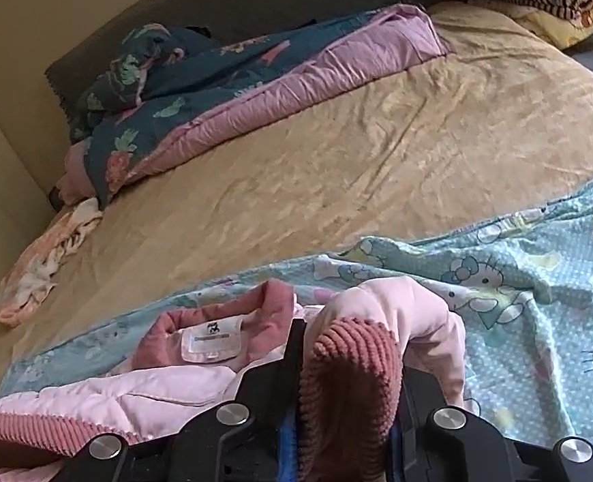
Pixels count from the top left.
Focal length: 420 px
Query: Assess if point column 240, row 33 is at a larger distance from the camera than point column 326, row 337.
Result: Yes
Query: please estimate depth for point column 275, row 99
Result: Roughly 1113 millimetres
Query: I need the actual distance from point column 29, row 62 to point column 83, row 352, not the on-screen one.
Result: Roughly 2265 millimetres
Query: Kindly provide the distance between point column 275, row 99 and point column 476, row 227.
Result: Roughly 793 millimetres
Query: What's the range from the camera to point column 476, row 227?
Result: Roughly 472 millimetres
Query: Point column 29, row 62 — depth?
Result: Roughly 2027 millimetres
